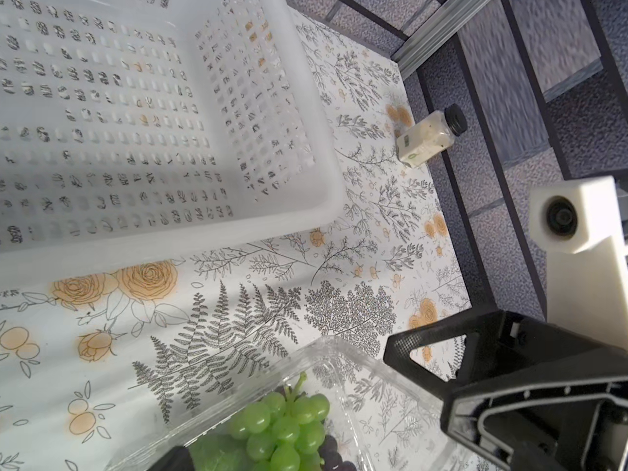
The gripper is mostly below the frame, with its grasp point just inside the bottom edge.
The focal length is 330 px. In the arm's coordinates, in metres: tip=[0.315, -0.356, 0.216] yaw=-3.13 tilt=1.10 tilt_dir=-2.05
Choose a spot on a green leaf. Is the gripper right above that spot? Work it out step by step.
Green leaf: at (218, 453)
Spot straight below the gripper: (157, 445)
Offset right in the picture ≈ 0.028 m
Offset up in the picture ≈ -0.004 m
Picture right, in the arm's axes = (cos(yaw), sin(yaw)) = (cos(-3.13), sin(-3.13)) = (-1.000, -0.012)
Picture up, in the arm's axes = (-sin(yaw), cos(yaw)) = (0.012, -1.000)
Move = offset right * picture right + offset up * picture up = 0.028 * (-1.000, -0.012) + (-0.004) * (0.012, -1.000) = (-0.028, 0.004) m
Goal = tip + move = (0.315, -0.356) + (-0.028, 0.004) = (0.287, -0.352) m
Distance to move = sqrt((-0.028)^2 + 0.004^2) = 0.028 m
Lined up (within 0.02 m)? 0.028 >= 0.02, so no
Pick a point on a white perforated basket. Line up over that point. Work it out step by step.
White perforated basket: at (101, 125)
Spot straight below the gripper: (157, 445)
Offset right in the picture ≈ -0.088 m
Offset up in the picture ≈ 0.205 m
Picture right, in the arm's axes = (cos(yaw), sin(yaw)) = (cos(-3.13), sin(-3.13)) = (-1.000, -0.012)
Picture up, in the arm's axes = (-sin(yaw), cos(yaw)) = (0.012, -1.000)
Move = offset right * picture right + offset up * picture up = -0.088 * (-1.000, -0.012) + 0.205 * (0.012, -1.000) = (0.090, -0.204) m
Goal = tip + move = (0.315, -0.356) + (0.090, -0.204) = (0.405, -0.560) m
Distance to move = sqrt(0.090^2 + (-0.204)^2) = 0.223 m
Lined up already (within 0.02 m)? 0.223 >= 0.02, so no
